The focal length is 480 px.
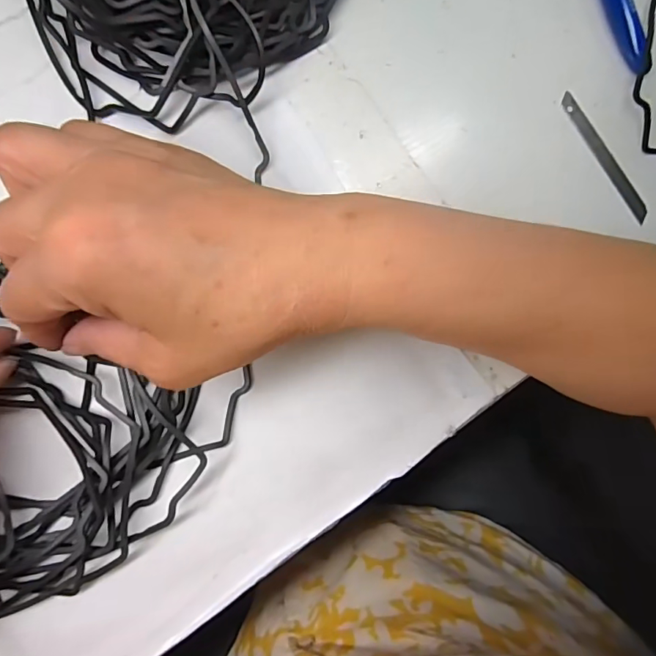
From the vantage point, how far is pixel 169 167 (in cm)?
16.2

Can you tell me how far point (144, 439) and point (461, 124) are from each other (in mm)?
214

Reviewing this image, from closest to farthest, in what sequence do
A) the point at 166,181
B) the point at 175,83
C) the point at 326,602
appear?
the point at 166,181, the point at 175,83, the point at 326,602

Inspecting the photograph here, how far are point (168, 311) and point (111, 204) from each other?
0.114 ft

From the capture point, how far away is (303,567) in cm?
40.4

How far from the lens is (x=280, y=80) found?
232mm

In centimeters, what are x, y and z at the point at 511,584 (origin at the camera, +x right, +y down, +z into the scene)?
(13.7, 18.9, 35.8)

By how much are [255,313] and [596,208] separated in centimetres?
20.1

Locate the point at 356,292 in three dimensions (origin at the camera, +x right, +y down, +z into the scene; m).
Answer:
(0.010, -0.012, 0.157)

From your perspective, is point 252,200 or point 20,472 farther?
point 20,472

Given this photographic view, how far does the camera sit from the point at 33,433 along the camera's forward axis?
9.23 inches

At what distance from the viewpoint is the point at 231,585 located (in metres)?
0.23

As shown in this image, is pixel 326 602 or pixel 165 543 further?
pixel 326 602

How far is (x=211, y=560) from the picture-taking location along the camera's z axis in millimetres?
227

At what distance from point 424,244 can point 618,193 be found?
6.06 inches

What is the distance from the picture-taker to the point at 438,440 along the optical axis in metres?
0.24

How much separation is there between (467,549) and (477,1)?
1.261 ft

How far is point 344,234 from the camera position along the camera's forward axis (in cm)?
15.7

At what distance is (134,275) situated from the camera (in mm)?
143

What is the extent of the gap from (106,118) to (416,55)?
0.15m

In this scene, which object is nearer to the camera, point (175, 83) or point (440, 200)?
point (175, 83)

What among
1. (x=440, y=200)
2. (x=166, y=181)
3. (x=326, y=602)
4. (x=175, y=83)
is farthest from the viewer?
(x=326, y=602)

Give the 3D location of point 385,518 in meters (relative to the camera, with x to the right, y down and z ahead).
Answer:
(0.051, 0.165, 0.424)
